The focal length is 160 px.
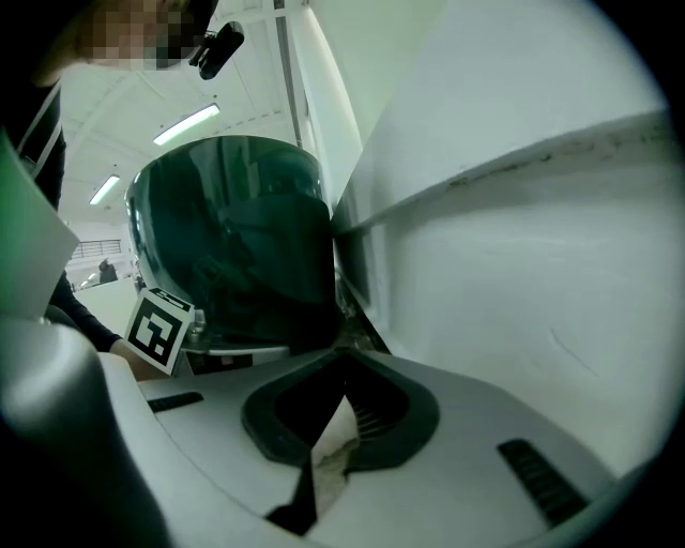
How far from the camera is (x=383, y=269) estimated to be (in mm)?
290

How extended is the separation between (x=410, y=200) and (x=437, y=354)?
0.558ft

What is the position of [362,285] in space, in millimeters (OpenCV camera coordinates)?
(59, 42, 512)

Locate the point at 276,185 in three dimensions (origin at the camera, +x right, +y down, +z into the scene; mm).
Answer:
(-123, -159, 263)

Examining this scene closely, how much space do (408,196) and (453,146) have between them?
61 mm

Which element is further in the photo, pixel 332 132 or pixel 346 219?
pixel 332 132

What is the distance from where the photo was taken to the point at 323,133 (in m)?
0.574

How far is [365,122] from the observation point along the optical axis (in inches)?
19.01

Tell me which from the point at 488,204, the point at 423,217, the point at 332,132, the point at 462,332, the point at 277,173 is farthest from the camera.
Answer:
the point at 332,132

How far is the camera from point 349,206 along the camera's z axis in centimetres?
34.2

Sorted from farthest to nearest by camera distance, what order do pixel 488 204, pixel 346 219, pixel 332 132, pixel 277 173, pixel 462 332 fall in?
pixel 332 132 > pixel 346 219 > pixel 277 173 > pixel 462 332 > pixel 488 204

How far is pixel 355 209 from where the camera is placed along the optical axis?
0.299m

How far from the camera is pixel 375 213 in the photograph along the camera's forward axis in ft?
0.695

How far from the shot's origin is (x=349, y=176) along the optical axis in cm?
61.9

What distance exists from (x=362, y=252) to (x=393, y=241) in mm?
194

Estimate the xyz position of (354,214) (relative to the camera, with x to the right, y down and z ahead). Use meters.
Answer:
(0.022, -0.117, 0.317)

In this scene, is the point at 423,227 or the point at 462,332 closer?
the point at 462,332

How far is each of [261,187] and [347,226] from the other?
228mm

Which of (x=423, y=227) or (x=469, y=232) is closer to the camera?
(x=469, y=232)

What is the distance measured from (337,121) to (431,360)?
89.1 cm

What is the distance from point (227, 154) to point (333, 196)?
49.9cm

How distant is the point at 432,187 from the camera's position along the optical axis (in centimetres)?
9.9

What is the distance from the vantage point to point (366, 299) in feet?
1.635
